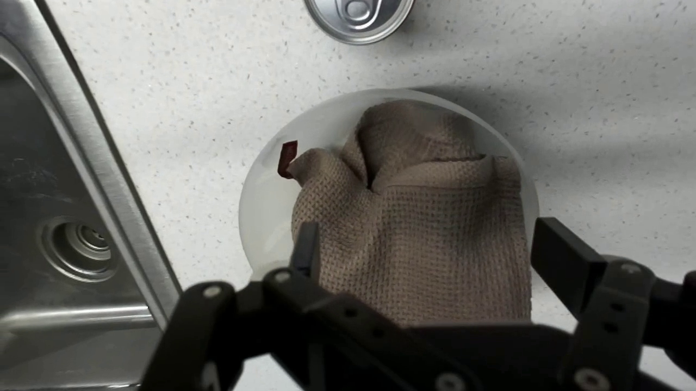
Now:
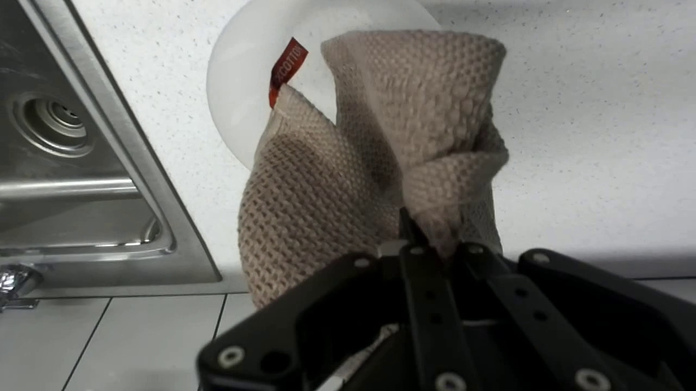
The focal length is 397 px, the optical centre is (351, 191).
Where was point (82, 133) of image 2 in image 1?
[107, 256]
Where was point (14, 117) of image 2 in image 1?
[41, 241]
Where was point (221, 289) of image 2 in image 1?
out of view
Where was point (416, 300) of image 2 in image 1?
on the gripper
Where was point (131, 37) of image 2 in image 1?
[164, 161]
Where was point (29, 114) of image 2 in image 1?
[57, 238]
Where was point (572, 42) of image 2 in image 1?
[647, 147]
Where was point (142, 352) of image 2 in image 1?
out of view
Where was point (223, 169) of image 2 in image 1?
hidden
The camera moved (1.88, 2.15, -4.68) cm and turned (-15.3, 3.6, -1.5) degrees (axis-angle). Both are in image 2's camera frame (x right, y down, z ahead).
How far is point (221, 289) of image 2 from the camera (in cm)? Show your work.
In image 1: out of view, so can't triangulate
Estimated depth ~ 65.7 cm
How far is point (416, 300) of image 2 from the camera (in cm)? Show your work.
In image 1: it moves with the camera, so can't triangulate
Estimated depth ~ 9.3 cm
